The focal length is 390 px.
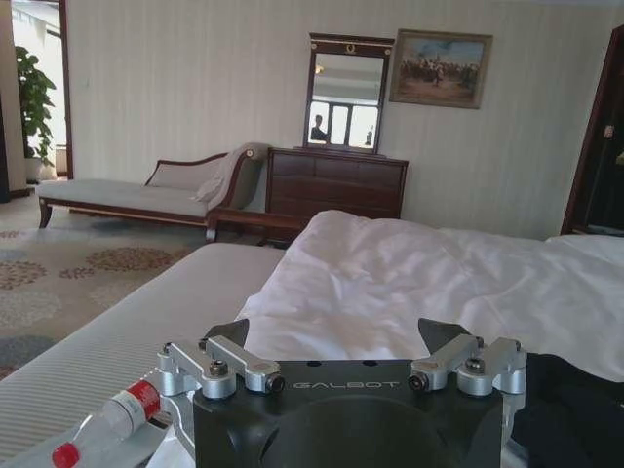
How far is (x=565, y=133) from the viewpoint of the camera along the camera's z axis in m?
3.350

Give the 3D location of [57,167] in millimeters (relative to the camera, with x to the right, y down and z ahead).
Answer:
(-3309, -926, 4905)

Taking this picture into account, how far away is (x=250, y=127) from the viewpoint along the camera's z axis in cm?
359.0

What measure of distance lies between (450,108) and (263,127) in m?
1.698

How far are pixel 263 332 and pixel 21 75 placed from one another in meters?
5.412

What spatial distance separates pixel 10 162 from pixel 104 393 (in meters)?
4.603

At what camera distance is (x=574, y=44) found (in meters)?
3.201

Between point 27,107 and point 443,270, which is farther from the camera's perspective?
point 27,107

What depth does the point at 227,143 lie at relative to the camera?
364.3 centimetres

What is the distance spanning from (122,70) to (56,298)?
251.2 centimetres

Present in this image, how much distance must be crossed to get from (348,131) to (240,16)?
1.397m

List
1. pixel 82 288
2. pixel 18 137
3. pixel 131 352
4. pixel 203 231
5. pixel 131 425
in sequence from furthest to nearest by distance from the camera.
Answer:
pixel 18 137 → pixel 203 231 → pixel 82 288 → pixel 131 352 → pixel 131 425

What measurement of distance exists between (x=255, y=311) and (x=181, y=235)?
2.991 m

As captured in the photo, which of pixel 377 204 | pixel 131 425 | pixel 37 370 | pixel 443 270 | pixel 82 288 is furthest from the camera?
pixel 377 204

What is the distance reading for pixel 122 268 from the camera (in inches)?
99.06

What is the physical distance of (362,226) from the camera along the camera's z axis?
149.2cm

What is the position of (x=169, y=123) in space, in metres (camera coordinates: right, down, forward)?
(-1.380, -1.104, 3.648)

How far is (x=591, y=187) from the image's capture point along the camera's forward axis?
3.292 m

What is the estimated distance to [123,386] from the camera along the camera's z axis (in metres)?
0.717

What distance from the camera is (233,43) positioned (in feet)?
11.303

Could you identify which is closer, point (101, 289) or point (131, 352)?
point (131, 352)

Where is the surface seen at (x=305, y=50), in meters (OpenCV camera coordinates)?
(-0.073, -1.681, 3.402)
